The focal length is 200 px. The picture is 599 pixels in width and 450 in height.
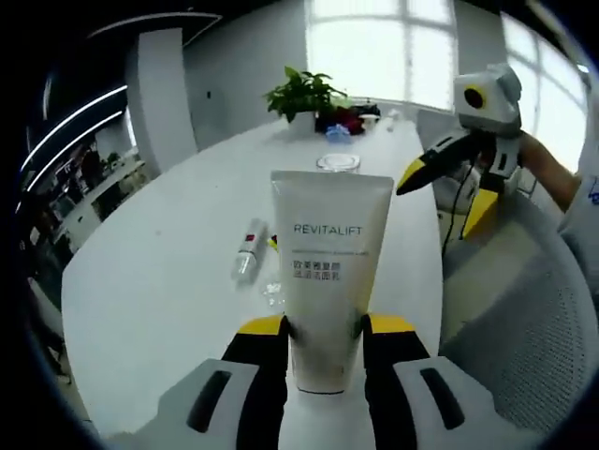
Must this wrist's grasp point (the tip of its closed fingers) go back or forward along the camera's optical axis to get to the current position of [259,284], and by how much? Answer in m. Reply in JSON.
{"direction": "forward", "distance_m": 0.146}

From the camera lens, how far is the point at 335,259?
8.3 centimetres

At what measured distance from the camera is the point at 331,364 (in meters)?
0.104

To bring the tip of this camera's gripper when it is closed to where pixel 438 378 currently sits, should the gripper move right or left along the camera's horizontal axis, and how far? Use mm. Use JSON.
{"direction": "right", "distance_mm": 44}

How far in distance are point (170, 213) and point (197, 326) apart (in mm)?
386

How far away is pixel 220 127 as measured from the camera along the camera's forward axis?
7.970 feet

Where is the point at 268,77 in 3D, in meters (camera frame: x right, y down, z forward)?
(-0.613, -1.876, 1.831)

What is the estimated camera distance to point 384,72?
4.942 ft

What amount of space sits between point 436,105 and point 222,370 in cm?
243.0

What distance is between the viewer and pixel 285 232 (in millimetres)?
82

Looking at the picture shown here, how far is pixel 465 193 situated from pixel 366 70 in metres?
1.592

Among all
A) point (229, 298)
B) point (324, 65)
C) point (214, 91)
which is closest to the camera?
point (229, 298)

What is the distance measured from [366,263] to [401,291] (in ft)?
0.649

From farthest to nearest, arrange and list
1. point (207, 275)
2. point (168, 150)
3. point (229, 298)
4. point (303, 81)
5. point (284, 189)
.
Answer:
1. point (168, 150)
2. point (303, 81)
3. point (207, 275)
4. point (229, 298)
5. point (284, 189)

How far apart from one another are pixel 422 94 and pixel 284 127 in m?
1.582

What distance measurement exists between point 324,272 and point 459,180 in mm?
1646

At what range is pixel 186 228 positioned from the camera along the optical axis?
38.4cm

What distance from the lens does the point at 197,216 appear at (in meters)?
0.420

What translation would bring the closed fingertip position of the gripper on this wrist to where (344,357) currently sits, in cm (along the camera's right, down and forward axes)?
(1.9, 2.8, -2.0)

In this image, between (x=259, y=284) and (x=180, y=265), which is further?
(x=180, y=265)

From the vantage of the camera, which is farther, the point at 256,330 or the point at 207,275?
the point at 207,275

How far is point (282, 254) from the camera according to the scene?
8.7 centimetres

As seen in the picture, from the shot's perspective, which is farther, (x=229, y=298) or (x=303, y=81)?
(x=303, y=81)

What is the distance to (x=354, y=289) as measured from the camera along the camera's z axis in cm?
8.9

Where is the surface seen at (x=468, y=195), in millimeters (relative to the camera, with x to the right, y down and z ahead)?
(1043, -246, 1071)

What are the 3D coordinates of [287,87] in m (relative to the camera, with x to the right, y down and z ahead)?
(-0.150, -0.705, 0.784)

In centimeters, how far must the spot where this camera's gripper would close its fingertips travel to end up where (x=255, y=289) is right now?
16.8
